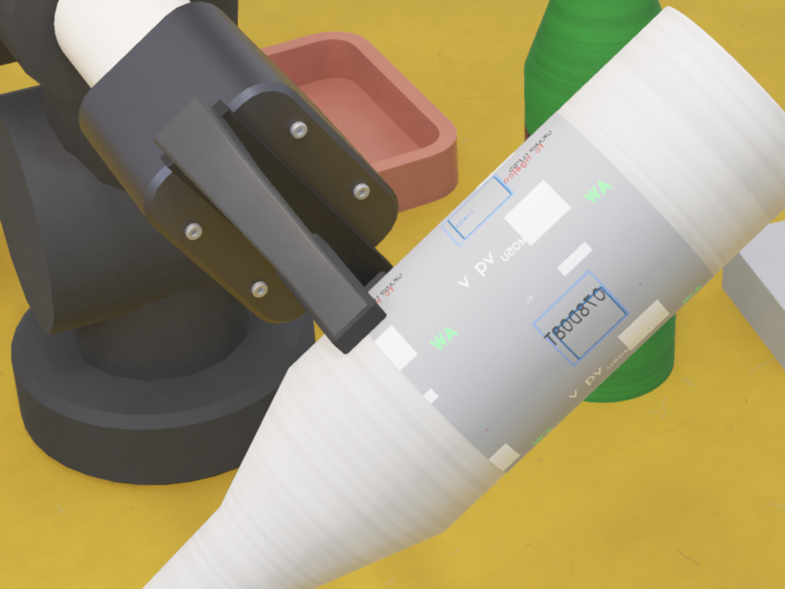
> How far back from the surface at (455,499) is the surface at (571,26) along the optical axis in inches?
10 inches
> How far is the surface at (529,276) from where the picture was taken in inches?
23 inches
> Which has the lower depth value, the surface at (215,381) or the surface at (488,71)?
The surface at (215,381)
